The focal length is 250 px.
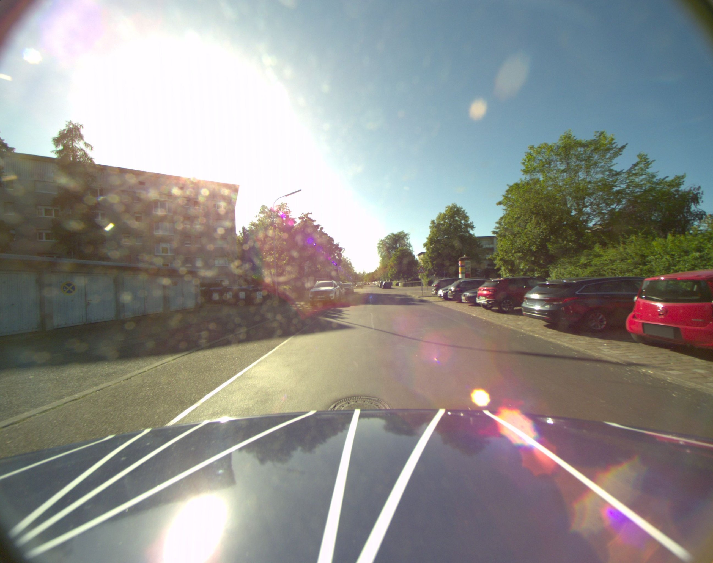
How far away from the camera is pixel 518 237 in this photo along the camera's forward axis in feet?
58.3

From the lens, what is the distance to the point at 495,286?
36.2ft

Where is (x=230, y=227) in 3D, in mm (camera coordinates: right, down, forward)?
(-18515, -8293, 36394)

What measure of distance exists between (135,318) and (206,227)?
86.1 feet

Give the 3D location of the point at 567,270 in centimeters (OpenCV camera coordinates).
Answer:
(1216, -82, 1453)

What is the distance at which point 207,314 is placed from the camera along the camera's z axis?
1460 centimetres

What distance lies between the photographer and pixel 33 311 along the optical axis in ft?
30.8

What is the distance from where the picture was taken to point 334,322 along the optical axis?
10698 millimetres

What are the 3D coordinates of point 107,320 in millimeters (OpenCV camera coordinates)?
(-11994, 1754, 12018)

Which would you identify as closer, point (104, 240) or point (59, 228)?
point (59, 228)

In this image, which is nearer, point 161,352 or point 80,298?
point 161,352

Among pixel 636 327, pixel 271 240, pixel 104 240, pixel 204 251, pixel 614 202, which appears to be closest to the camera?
pixel 636 327

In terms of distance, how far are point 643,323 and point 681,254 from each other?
7.83 m

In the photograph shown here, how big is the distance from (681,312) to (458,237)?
4984 centimetres

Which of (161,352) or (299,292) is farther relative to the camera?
(299,292)

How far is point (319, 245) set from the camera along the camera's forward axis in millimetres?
33311

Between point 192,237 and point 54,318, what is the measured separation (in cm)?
2752

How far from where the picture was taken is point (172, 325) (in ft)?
36.7

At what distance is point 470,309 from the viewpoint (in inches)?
532

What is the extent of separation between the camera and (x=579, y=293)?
6.78 m

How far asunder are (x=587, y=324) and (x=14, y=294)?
18.4 meters

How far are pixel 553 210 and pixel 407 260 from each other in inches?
2083

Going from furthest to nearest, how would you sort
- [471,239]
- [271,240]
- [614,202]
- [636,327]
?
[471,239] > [271,240] > [614,202] > [636,327]
